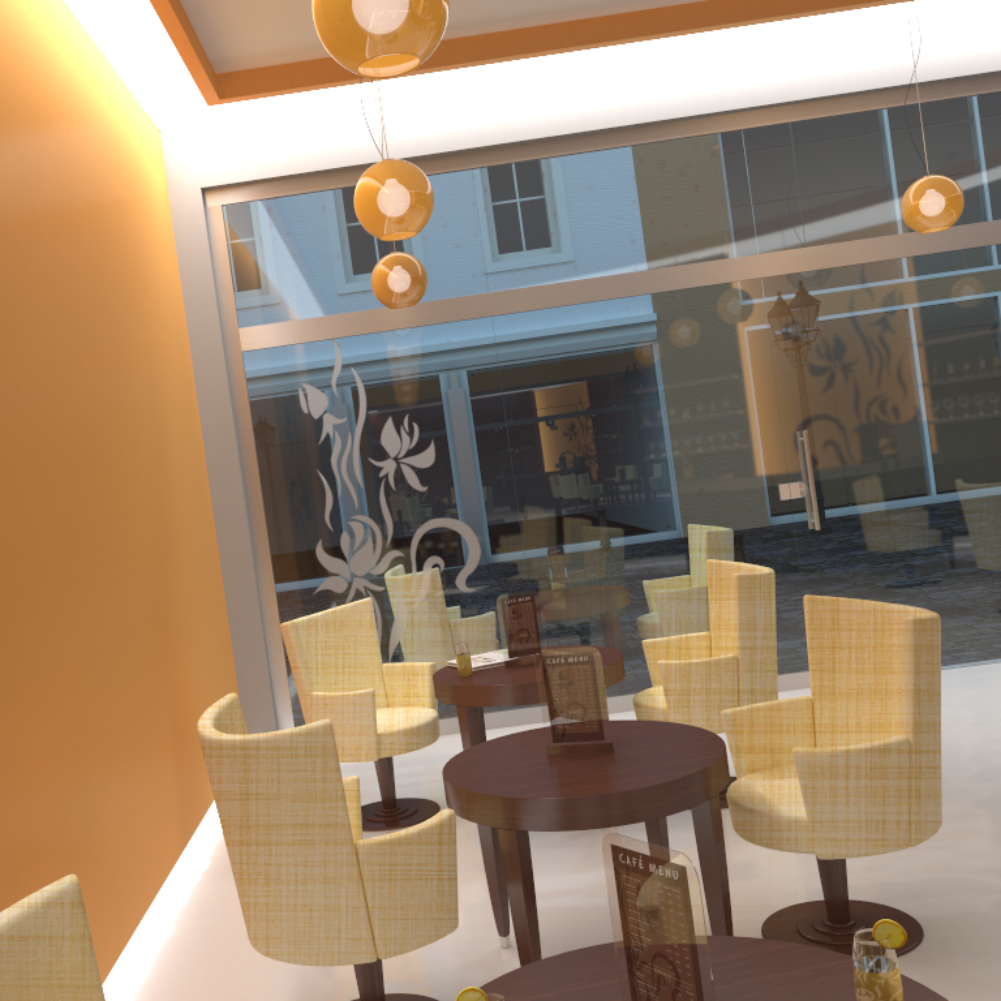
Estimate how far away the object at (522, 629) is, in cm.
530.7
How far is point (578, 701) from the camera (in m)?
3.584
